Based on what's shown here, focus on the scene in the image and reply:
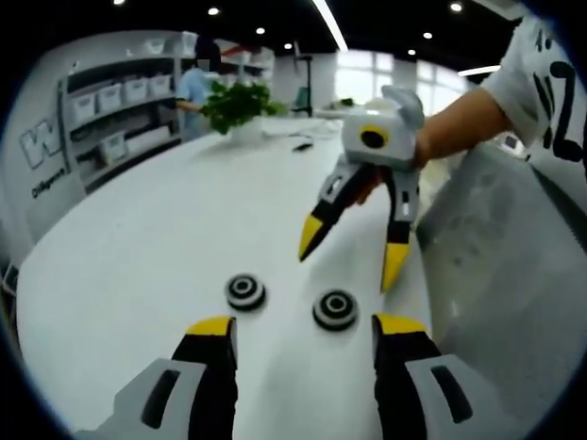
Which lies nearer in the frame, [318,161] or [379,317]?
[379,317]

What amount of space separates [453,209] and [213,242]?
36.8 centimetres

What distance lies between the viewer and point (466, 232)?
204 millimetres

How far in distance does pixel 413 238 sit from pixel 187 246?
34.9 centimetres

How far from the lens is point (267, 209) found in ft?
1.157

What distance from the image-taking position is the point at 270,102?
2.388ft

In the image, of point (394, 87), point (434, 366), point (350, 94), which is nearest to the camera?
point (434, 366)

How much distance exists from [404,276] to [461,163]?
0.206 metres

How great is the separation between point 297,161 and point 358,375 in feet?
1.805

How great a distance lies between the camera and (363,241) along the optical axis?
0.273 m

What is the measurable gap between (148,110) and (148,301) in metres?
2.872

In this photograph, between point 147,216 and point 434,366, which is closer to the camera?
point 434,366

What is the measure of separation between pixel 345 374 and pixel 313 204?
28.3 cm

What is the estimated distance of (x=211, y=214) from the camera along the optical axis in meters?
0.347

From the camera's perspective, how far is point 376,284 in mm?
210

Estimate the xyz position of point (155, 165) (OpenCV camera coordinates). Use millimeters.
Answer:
(-623, -248, 725)

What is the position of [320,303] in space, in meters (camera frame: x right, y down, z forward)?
(0.025, 0.079, 0.176)

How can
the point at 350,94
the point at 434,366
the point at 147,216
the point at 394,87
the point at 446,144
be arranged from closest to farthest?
the point at 434,366
the point at 394,87
the point at 446,144
the point at 147,216
the point at 350,94

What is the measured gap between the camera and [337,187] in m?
0.211

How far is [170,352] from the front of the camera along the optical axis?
0.138 meters

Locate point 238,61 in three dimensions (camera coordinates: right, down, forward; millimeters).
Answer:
(-955, -2655, 2503)

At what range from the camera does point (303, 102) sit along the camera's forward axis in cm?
183.4

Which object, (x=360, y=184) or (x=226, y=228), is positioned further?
(x=226, y=228)
